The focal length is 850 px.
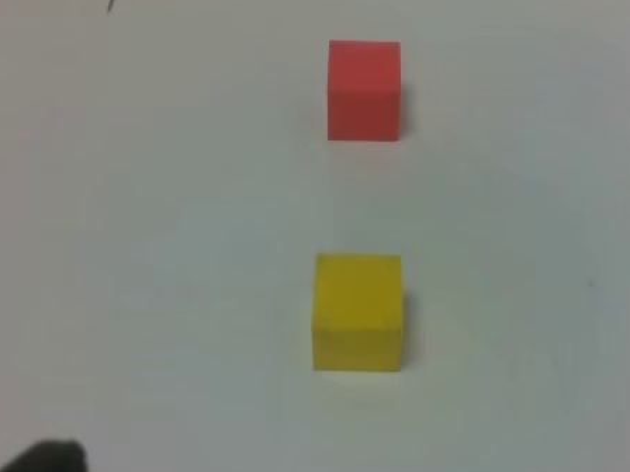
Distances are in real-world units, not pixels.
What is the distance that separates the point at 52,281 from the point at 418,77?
24.5cm

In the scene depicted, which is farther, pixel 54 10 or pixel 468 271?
pixel 54 10

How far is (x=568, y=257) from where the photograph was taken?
0.435 m

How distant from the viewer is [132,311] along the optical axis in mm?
421

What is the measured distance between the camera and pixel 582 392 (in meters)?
0.386

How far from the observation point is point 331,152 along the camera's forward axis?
1.598 feet

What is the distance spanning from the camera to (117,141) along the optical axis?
1.628 ft

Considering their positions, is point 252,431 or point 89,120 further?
point 89,120

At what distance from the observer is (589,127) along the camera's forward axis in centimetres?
49.6

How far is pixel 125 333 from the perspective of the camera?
1.356ft

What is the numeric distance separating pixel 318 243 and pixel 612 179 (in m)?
0.168

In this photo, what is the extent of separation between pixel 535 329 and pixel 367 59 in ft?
0.580

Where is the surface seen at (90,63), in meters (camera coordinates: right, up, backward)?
(-0.137, 0.105, -0.539)

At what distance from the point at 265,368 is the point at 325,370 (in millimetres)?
28

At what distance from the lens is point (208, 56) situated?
0.542 m

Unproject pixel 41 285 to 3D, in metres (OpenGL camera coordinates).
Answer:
(-0.135, -0.025, -0.432)

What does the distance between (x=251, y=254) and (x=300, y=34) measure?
0.180 metres

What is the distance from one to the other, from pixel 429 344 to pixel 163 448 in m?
0.130

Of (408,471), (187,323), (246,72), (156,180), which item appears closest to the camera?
(408,471)

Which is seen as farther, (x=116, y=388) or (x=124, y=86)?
(x=124, y=86)

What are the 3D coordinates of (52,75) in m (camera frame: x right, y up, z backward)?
(-0.157, 0.097, -0.533)

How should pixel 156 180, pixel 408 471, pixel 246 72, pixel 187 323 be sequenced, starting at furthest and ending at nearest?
pixel 246 72
pixel 156 180
pixel 187 323
pixel 408 471

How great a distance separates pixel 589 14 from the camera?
561 mm
